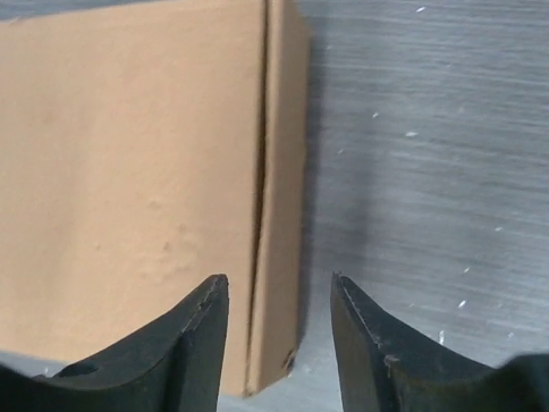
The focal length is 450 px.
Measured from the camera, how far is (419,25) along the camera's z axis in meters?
0.233

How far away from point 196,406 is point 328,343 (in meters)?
0.157

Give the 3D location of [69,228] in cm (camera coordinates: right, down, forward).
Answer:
(-10.5, 1.2, 22.9)

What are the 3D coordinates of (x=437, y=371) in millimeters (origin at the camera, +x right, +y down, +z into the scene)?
(26, 26, 68)

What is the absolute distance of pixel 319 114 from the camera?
9.77 inches

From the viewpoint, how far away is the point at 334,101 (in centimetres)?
24.6

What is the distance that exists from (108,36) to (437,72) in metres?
0.165

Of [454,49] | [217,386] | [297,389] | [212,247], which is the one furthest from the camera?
[297,389]

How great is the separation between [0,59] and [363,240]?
0.717ft

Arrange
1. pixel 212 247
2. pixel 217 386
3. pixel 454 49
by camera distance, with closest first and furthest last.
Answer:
pixel 217 386
pixel 212 247
pixel 454 49

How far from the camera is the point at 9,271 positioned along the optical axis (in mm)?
242

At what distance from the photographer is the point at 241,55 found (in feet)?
0.649

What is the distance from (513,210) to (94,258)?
0.685 feet

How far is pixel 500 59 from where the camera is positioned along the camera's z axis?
0.220 metres

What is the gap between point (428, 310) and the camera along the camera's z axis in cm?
22.7

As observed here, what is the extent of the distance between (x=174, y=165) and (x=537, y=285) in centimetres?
18.3

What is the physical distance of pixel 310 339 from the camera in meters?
0.247

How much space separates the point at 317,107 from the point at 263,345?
0.428ft

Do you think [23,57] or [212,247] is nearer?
[212,247]

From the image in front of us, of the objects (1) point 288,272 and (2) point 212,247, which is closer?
(2) point 212,247

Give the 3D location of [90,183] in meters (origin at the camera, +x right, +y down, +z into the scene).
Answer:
(-0.092, -0.011, 0.224)

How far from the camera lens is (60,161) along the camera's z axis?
0.757 feet

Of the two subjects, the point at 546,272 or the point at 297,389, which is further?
the point at 297,389
